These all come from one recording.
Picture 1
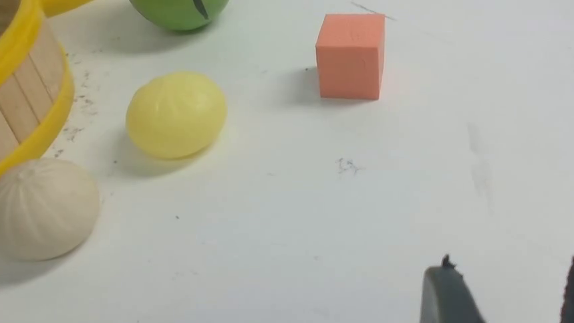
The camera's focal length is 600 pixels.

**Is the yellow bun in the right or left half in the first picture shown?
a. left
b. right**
a. left

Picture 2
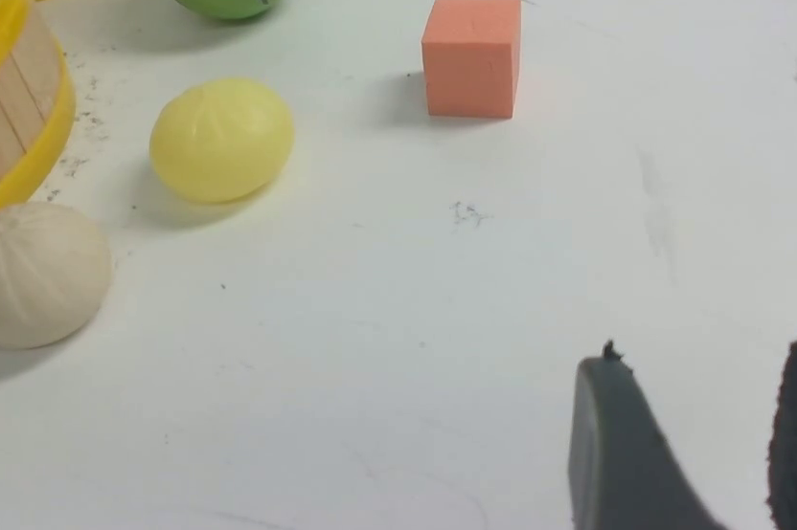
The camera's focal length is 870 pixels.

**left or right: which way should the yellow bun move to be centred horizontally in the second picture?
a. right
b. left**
a. right

